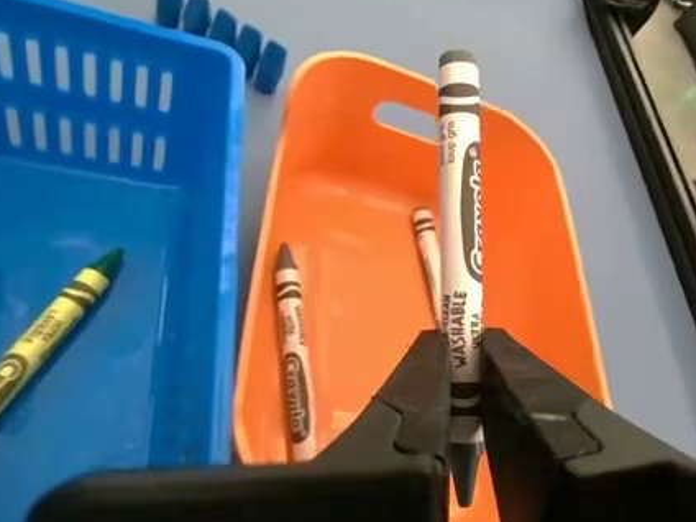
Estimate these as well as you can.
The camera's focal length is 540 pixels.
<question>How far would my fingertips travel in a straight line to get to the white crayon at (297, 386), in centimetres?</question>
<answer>7.9</answer>
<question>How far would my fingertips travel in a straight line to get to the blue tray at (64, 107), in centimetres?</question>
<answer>14.7</answer>
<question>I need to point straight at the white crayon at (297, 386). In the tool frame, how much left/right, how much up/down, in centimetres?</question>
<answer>left: 4.6, down: 3.8</answer>
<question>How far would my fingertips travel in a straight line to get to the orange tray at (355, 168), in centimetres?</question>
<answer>13.3</answer>
